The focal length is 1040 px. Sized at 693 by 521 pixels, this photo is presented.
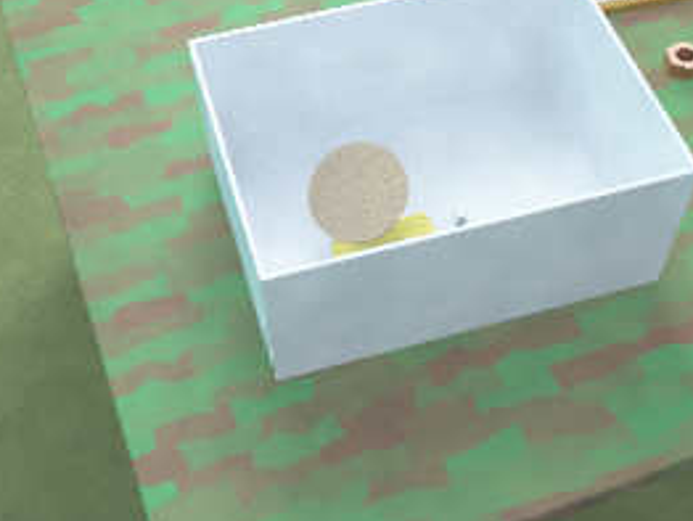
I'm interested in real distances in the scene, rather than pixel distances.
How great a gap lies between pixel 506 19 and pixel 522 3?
0.023m

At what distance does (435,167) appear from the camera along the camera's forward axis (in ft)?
3.770

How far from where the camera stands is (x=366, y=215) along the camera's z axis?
1.040 m

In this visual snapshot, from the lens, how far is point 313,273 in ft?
2.873

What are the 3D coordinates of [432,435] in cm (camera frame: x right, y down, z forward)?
(8.0, 16.3, 96.2)

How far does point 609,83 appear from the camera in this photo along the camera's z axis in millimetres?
1052

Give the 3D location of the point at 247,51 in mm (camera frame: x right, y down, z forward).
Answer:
(-100, -210, 1059)

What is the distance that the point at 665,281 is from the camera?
1057 millimetres

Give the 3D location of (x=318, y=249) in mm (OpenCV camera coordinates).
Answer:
(-29, -11, 1087)

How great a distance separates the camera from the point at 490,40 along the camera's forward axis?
1147mm

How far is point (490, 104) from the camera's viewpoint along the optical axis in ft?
3.946

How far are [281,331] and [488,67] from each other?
431 mm

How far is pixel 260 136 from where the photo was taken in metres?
1.160

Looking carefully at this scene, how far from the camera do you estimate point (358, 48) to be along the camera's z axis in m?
1.100
